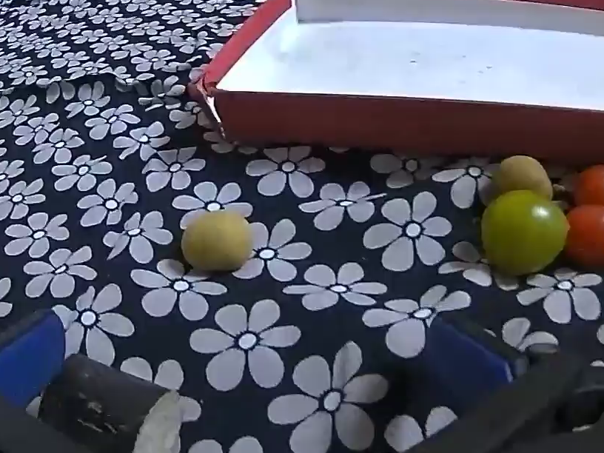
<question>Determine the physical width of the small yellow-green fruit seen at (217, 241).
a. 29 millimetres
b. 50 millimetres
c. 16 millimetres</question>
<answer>a</answer>
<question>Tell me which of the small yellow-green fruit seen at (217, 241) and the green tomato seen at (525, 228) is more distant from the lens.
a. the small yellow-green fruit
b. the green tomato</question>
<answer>a</answer>
